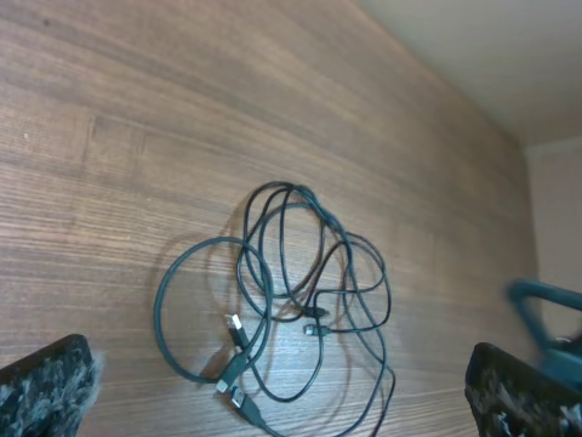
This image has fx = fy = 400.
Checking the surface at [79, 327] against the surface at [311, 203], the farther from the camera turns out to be the surface at [311, 203].
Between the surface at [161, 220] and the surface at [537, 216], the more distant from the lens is the surface at [537, 216].
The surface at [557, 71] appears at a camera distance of 26.6 inches.
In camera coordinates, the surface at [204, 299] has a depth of 12.4 inches.
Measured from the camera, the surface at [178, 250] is 12.1 inches away.
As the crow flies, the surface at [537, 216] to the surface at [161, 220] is 36.4 inches.
